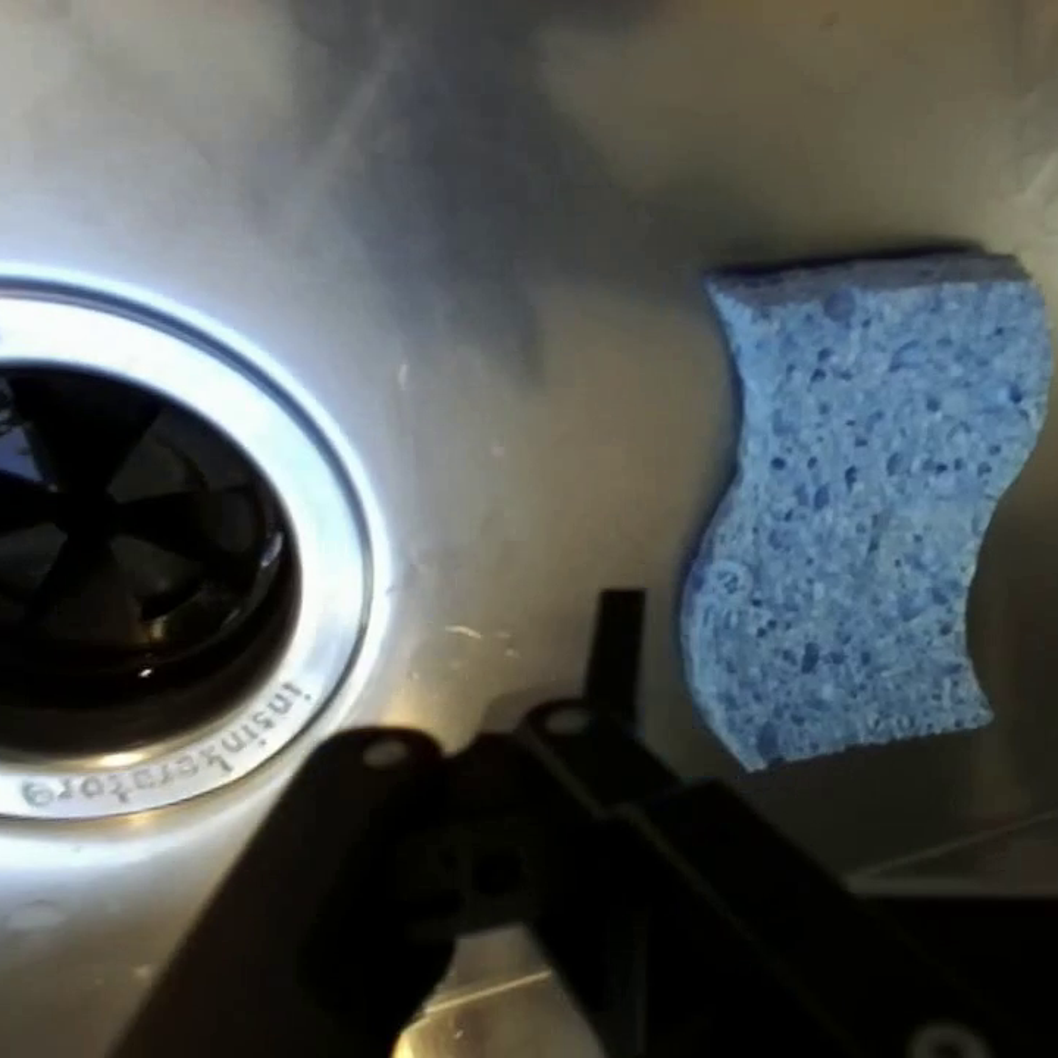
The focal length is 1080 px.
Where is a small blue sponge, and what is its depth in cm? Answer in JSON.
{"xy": [894, 362], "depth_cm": 21.2}
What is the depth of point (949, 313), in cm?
20.8
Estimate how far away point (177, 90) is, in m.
0.175
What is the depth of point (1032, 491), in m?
0.255
